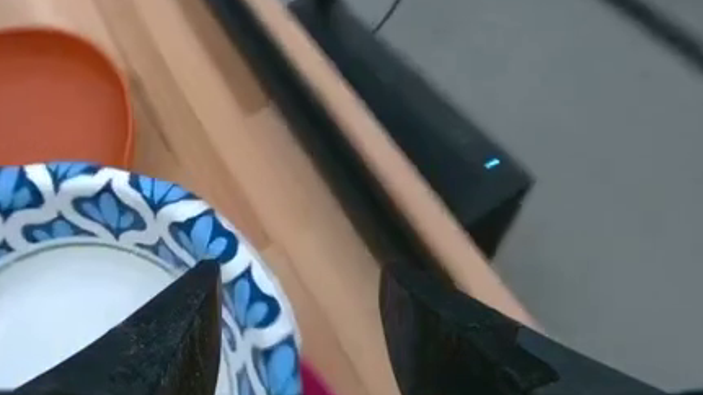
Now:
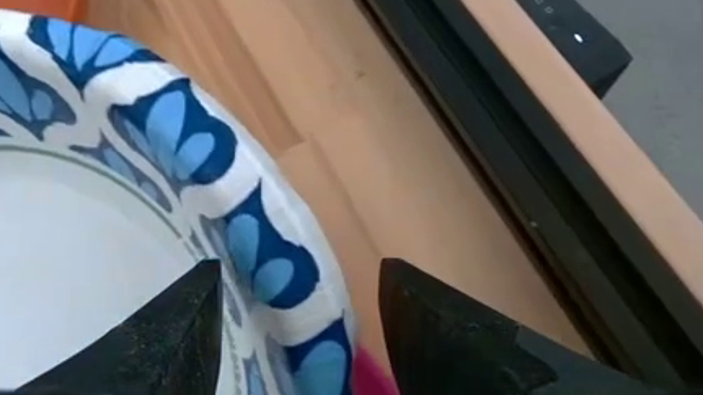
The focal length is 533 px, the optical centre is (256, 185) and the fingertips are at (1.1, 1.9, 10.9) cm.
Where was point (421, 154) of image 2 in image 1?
[348, 254]
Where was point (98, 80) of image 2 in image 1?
[166, 209]
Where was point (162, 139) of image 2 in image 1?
[199, 241]
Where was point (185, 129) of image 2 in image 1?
[211, 236]
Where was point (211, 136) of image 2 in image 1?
[225, 239]
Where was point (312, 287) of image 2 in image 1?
[277, 317]
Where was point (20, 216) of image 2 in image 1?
[94, 287]
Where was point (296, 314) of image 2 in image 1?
[269, 332]
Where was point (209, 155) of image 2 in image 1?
[223, 250]
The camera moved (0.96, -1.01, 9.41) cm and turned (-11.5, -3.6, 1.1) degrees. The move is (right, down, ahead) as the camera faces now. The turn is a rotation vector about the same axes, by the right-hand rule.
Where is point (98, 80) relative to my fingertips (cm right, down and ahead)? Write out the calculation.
Match in image 1: (166, 209)
Lens distortion: small
Corrected for the turn = (166, 209) rotated by (11.5, 3.6, -1.1) degrees = (199, 103)
Disparity in x = 199 - 98 = 101 px
Pixels from centre = 199 - 256 = -57 px
Depth = (focal length * move right - pixels from centre * move ahead) / disparity = (533 * 0.96 - (-57) * 9.41) / 101 = (511.68 - (-536.37)) / 101 = 1048.05 / 101 = 10.4 cm
Right of the camera = (x - centre x) * depth / focal length = (98 - 256) * 10.4 / 533 = -3.1 cm
Down from the camera = (y - centre y) * depth / focal length = (80 - 185) * 10.4 / 533 = -2.0 cm
Offset = (right, down, depth) - fingertips = (-3.1, -2.0, 10.4) - (1.1, 1.9, 10.9) = (-4.2, -3.9, -0.5) cm
Would the fingertips close on that exact spot? no
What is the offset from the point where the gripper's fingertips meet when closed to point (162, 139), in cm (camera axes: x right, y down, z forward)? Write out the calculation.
Match in image 1: (199, 241)
Lens distortion: small
Corrected for the turn = (199, 241) rotated by (11.5, 3.6, -1.1) degrees = (233, 134)
Disparity in x = 233 - 162 = 71 px
Pixels from centre = 233 - 256 = -23 px
Depth = (focal length * move right - pixels from centre * move ahead) / disparity = (533 * 0.96 - (-23) * 9.41) / 71 = (511.68 - (-216.43)) / 71 = 728.11 / 71 = 10.3 cm
Right of the camera = (x - centre x) * depth / focal length = (162 - 256) * 10.3 / 533 = -1.8 cm
Down from the camera = (y - centre y) * depth / focal length = (139 - 185) * 10.3 / 533 = -0.9 cm
Offset = (right, down, depth) - fingertips = (-1.8, -0.9, 10.3) - (1.1, 1.9, 10.9) = (-2.9, -2.8, -0.6) cm
Would the fingertips close on that exact spot? no
